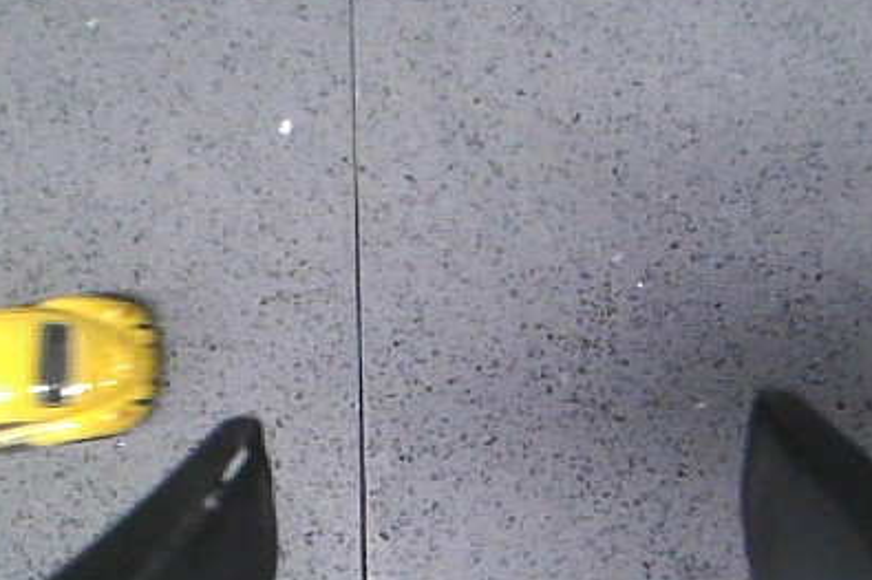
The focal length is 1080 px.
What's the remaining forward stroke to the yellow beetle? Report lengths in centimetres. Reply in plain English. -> About 19.6 centimeters along the axis.
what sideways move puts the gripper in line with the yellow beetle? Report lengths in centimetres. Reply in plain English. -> 14.2 centimeters to the left.
